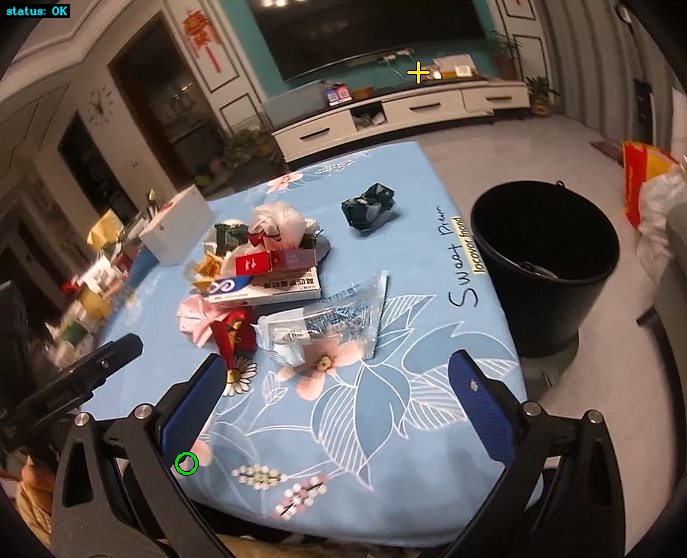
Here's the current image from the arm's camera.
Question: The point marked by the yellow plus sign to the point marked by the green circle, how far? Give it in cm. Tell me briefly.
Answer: Around 235.7cm.

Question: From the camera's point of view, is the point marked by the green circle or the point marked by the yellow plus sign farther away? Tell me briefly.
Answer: The point marked by the yellow plus sign is the more distant one.

